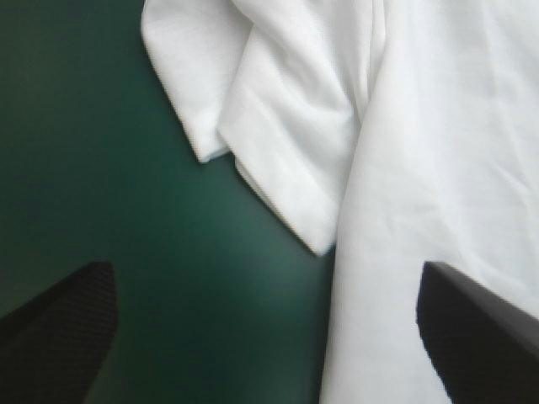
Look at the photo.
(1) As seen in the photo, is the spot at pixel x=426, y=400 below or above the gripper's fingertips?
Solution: below
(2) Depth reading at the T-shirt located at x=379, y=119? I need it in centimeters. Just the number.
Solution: 21.5
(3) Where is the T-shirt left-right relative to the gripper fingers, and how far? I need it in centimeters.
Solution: right by 5.8
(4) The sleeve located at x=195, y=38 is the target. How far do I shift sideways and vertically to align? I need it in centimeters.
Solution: left by 3.7; up by 6.5
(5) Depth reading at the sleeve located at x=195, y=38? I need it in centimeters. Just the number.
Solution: 21.6
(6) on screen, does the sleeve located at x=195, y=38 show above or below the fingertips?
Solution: above
